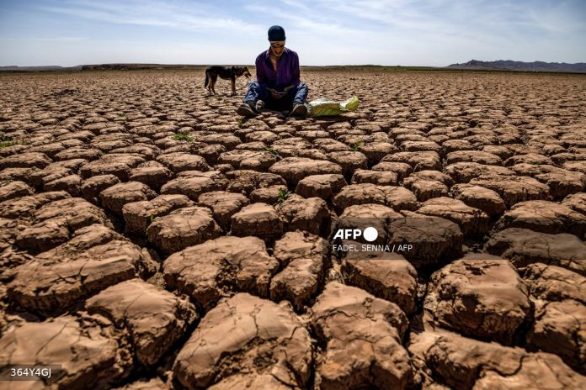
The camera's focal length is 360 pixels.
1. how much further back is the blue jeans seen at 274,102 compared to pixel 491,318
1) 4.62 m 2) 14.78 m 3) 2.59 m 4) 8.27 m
3
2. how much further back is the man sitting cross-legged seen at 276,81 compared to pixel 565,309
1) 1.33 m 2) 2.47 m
2
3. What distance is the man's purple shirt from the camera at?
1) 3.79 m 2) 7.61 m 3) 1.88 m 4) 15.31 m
1
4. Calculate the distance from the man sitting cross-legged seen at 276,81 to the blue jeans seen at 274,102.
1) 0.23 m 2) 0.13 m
1
